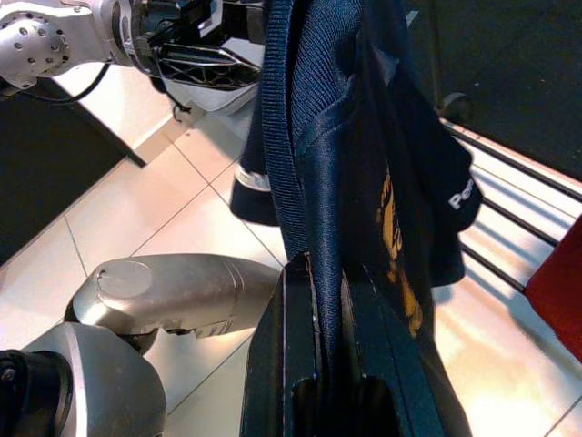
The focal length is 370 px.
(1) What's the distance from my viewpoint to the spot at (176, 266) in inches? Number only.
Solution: 15.2
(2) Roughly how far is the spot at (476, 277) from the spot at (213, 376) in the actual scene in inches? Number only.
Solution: 27.1
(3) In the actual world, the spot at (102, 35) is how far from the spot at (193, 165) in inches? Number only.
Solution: 46.3
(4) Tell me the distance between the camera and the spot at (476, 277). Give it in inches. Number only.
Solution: 32.3
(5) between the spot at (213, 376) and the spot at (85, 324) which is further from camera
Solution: spot at (213, 376)
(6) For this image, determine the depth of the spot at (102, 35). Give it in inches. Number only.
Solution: 10.9
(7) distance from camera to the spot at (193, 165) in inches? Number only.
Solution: 56.3
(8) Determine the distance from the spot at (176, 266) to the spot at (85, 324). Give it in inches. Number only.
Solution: 4.3
